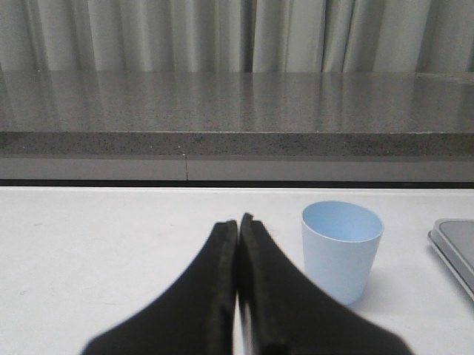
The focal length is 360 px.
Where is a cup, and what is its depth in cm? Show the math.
Location: (341, 251)
Endpoints: (302, 239), (372, 261)
Apparent size = √((372 - 302)² + (261 - 239)²) = 73 px
Actual size ≈ 6.6 cm
Distance = focal length × actual size / apparent size = 360 × 6.6 / 73 = 32.5 cm
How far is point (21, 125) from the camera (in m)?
0.590
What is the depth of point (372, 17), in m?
1.107
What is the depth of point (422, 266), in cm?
41.0
